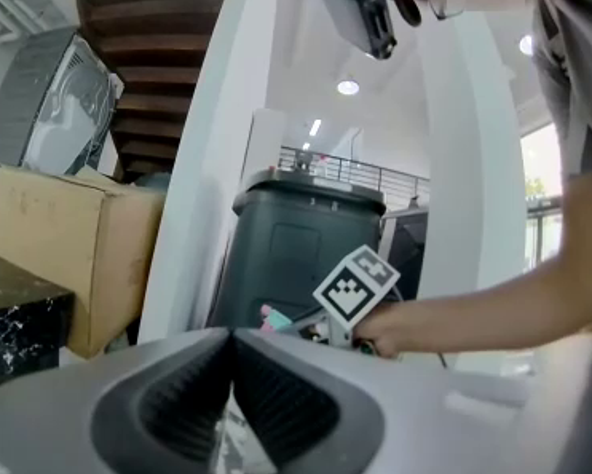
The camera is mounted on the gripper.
Q: Compute the depth of the spot at pixel (200, 8) in camera coordinates.
A: roughly 1144 mm
Q: What's the z-distance of the spot at pixel (219, 5) from the camera?
A: roughly 1169 mm
Q: 4000 mm — is the spot at pixel (420, 192) closer than that to the camera? True or false?
A: false
